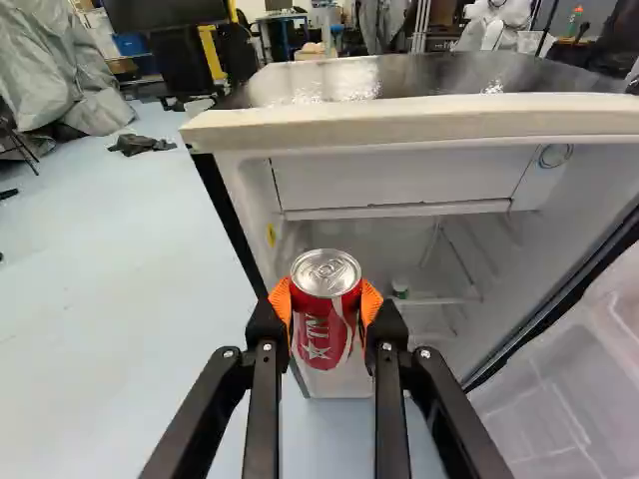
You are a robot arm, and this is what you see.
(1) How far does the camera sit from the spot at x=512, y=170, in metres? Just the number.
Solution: 0.308
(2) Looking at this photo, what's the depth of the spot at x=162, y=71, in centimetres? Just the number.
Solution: 330.2
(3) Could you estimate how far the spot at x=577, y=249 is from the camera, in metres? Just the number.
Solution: 0.300
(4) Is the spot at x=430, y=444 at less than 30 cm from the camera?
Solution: no
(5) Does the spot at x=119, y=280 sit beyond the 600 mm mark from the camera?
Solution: yes
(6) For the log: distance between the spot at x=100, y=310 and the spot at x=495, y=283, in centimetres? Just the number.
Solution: 144.7
